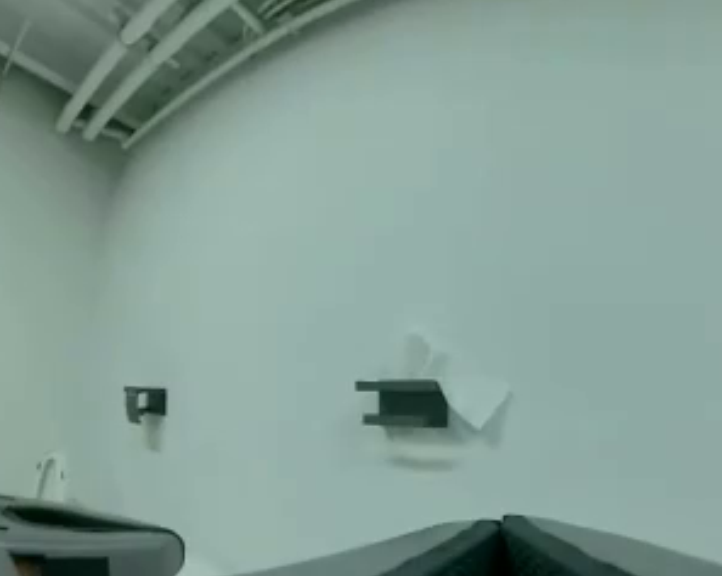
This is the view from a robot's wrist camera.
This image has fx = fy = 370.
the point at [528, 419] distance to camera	605mm
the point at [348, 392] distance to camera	867mm
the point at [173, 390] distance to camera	1340mm
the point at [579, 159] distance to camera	680mm
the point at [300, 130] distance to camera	1269mm
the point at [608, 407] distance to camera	521mm
